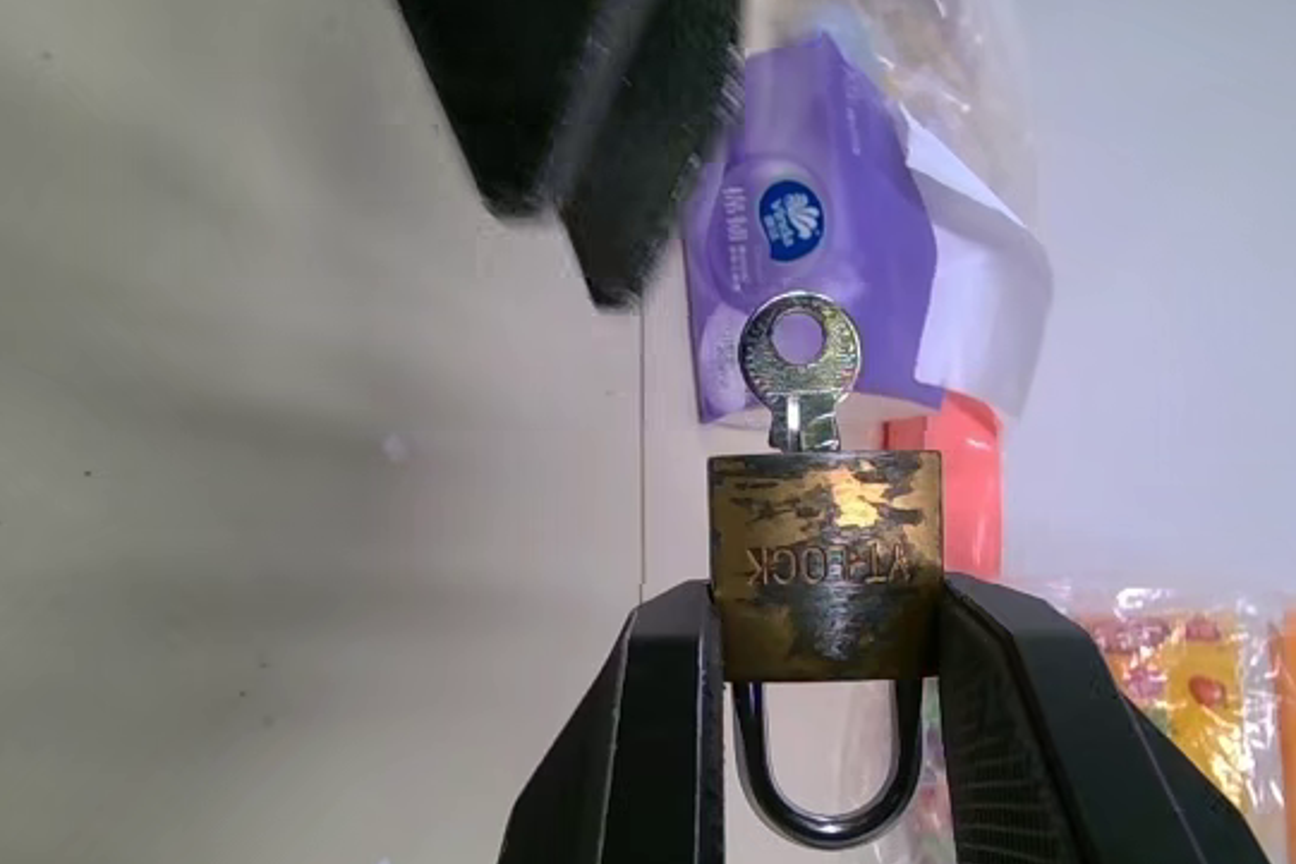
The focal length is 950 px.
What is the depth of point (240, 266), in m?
0.180
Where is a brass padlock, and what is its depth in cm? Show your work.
Pixel: (825, 534)
Opposite edges: (826, 300), (826, 846)
Size in the image = 846 − 300 = 546 px
True size ≈ 6.0 cm
Depth = focal length × true size ÷ size in the image = 950 × 6.0 ÷ 546 = 10.4 cm
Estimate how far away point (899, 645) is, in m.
0.095
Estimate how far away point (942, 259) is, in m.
0.301
